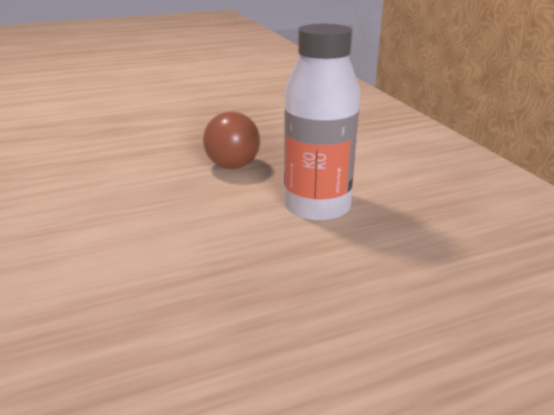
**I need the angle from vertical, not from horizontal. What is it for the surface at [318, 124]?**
0 deg

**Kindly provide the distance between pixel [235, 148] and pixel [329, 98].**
4 inches

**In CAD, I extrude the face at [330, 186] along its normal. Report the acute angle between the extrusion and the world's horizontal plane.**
0 deg

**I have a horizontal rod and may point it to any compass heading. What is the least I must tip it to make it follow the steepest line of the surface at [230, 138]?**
63 deg

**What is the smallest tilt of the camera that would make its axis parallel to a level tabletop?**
31 deg

